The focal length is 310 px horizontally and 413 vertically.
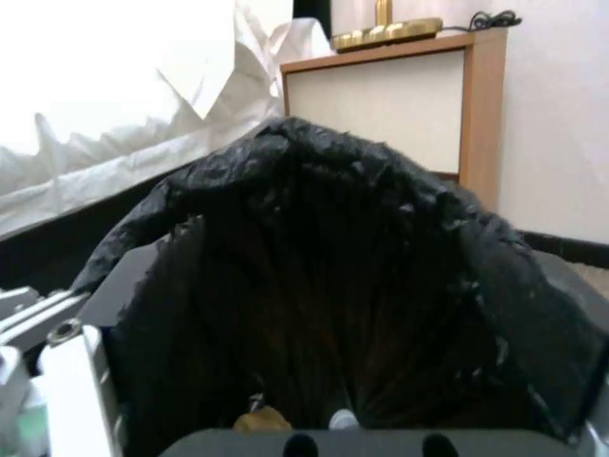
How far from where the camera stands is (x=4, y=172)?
0.383 metres

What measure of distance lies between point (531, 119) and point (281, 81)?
0.621 metres

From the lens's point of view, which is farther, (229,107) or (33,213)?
(229,107)

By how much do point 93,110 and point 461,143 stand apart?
57.1 centimetres

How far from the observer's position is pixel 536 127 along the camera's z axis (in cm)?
75.9

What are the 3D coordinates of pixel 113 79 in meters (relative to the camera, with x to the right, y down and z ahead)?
(-0.290, -0.168, 0.465)

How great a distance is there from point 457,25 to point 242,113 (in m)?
0.610

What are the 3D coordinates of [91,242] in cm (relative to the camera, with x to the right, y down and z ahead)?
(-35.9, 1.8, 51.7)

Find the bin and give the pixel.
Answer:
(330, 209)

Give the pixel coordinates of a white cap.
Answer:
(343, 417)

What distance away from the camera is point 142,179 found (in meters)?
0.524

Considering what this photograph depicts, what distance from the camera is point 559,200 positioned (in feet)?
2.522

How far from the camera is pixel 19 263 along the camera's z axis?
44.4 cm

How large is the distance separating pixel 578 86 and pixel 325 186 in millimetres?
818

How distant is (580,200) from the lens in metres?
0.744

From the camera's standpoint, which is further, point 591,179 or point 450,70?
point 591,179

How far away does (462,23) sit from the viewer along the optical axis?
2.637 feet

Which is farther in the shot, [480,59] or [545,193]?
[545,193]

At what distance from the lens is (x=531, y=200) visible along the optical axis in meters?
0.805
